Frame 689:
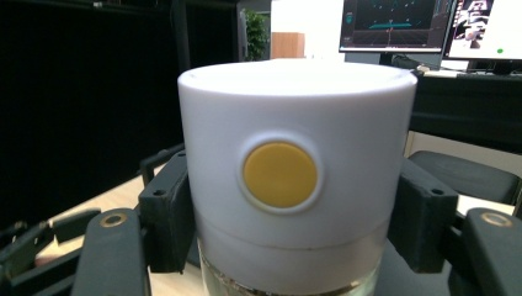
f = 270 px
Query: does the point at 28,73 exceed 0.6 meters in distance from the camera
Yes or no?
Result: Yes
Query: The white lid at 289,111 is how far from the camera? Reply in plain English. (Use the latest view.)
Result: The white lid at 289,111 appears at a camera distance of 0.053 meters.
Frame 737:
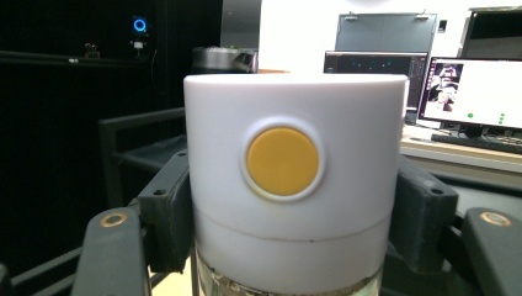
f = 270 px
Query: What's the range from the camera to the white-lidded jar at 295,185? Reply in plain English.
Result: The depth of the white-lidded jar at 295,185 is 0.059 meters.
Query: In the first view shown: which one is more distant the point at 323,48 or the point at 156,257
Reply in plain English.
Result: Comparing the point at 323,48 with the point at 156,257, the object at greater depth is the point at 323,48.
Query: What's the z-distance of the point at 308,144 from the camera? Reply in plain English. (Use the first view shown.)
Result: The estimated depth of the point at 308,144 from the camera is 0.054 meters.
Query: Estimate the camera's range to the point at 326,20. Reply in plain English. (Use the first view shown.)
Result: In camera coordinates, the point at 326,20 has a depth of 3.442 meters.
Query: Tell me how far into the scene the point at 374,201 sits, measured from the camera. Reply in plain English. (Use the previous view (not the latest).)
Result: From where the picture was taken, the point at 374,201 is about 0.064 meters away.
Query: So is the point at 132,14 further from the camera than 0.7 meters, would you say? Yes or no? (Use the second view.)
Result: Yes
